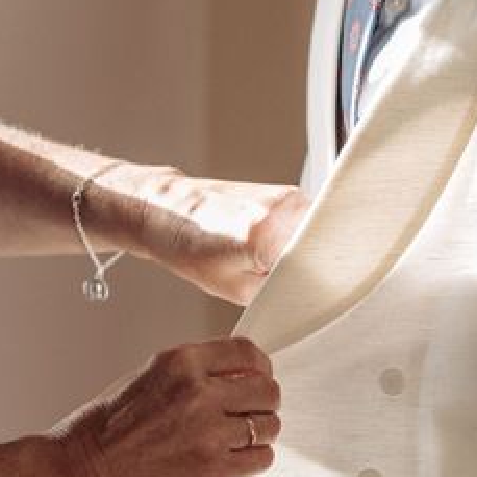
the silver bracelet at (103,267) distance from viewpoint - 1378 millimetres
